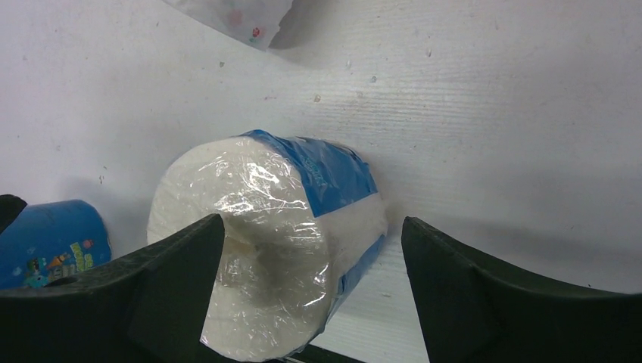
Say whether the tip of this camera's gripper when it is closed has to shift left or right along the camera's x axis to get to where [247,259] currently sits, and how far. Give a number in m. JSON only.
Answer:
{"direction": "left", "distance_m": 0.030}

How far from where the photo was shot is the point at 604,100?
172 millimetres

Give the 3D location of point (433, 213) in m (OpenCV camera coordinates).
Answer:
(0.075, 0.021, 0.214)

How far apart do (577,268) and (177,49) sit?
0.34 m

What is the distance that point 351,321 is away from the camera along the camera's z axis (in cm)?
24.6

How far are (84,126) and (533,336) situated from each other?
1.416 ft

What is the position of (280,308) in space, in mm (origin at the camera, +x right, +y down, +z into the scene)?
(-17, 57, 147)

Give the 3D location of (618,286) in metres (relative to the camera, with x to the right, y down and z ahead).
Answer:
(0.164, 0.058, 0.177)

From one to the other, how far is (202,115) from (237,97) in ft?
0.13

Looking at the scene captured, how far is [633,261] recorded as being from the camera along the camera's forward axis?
0.17m

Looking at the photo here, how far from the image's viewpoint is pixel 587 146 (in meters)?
0.18

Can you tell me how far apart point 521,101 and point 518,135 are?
2.0cm

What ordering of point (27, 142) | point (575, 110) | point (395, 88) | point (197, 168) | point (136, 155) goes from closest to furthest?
point (197, 168) < point (575, 110) < point (395, 88) < point (136, 155) < point (27, 142)

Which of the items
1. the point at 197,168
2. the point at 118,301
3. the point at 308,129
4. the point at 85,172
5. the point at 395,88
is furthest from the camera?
the point at 85,172

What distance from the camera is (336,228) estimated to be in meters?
0.14

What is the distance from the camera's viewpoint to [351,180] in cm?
18.0

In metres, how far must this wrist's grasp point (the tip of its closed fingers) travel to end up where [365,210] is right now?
0.04

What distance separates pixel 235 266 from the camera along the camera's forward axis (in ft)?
0.51

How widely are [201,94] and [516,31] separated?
0.24 meters

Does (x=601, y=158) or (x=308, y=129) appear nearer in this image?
(x=601, y=158)

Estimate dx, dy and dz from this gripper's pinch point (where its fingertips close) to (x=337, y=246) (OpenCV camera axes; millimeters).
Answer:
(11, 10, -7)

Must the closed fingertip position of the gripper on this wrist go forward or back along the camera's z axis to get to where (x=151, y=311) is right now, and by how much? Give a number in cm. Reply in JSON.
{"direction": "back", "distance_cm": 6.5}

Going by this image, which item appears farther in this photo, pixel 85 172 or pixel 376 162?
pixel 85 172

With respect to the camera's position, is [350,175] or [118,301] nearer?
[118,301]

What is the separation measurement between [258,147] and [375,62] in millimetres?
120

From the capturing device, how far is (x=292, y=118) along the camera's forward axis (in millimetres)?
251

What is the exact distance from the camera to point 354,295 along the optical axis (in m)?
0.24
